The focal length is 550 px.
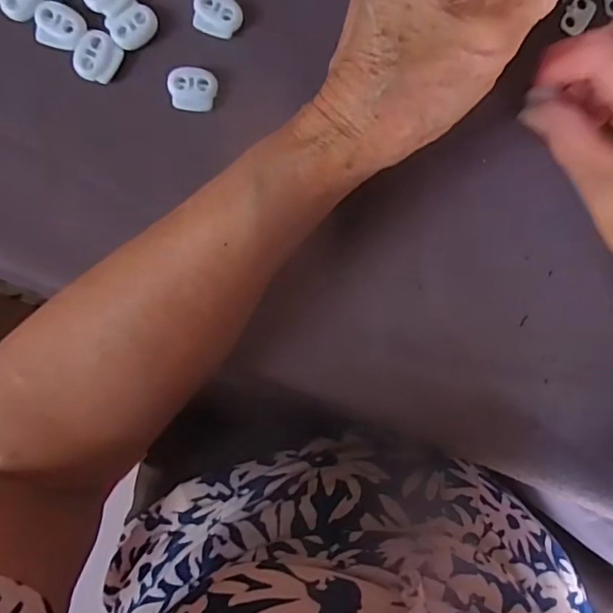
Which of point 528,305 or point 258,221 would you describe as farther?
point 528,305

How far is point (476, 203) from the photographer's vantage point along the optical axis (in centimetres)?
27.0

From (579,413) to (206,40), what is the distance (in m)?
0.267

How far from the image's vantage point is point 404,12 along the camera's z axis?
0.186 metres

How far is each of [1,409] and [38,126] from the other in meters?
0.134

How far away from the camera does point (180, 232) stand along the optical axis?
0.776 ft

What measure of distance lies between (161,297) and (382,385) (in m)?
0.125

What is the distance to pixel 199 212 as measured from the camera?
0.233 metres

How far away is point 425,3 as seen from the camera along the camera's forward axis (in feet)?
0.605

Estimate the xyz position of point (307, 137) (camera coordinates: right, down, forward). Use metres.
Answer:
(0.002, -0.065, 0.212)

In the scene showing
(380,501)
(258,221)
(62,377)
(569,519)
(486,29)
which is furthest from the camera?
(569,519)

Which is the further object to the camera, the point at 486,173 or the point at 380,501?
the point at 380,501

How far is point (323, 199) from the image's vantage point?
22.2 centimetres

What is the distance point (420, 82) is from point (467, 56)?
0.019m

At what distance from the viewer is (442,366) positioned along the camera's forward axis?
286 millimetres

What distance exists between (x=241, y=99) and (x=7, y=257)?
14.0cm

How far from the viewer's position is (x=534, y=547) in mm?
324

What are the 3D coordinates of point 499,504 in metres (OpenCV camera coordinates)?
(0.123, 0.125, 0.334)

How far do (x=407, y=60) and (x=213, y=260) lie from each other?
0.106 m

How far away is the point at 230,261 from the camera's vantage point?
0.228 m

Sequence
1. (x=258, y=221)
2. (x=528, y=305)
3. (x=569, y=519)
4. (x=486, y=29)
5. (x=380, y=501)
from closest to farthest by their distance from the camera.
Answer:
1. (x=486, y=29)
2. (x=258, y=221)
3. (x=528, y=305)
4. (x=380, y=501)
5. (x=569, y=519)

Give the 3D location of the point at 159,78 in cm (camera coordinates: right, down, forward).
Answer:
(-6.6, -10.8, 27.2)

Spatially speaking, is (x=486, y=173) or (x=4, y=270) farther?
(x=4, y=270)
